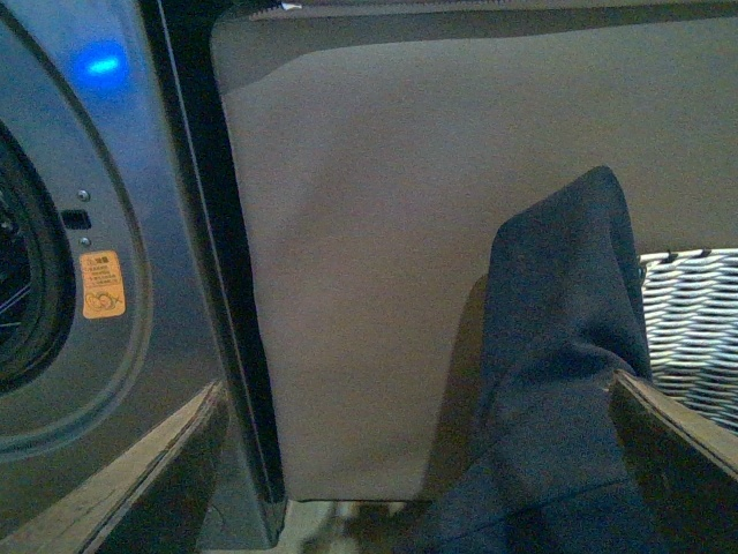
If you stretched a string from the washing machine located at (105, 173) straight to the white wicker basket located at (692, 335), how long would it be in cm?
Roughly 49.9 cm

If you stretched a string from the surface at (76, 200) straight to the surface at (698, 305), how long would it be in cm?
Roughly 50.6 cm

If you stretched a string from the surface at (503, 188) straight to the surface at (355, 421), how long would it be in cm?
Roughly 28.4 cm

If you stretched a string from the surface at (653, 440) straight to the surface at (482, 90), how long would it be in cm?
Roughly 28.1 cm

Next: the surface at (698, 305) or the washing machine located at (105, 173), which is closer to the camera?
The washing machine located at (105, 173)

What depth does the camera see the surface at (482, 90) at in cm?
Roughly 31.3 cm

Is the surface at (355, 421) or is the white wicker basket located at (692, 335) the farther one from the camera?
The surface at (355, 421)

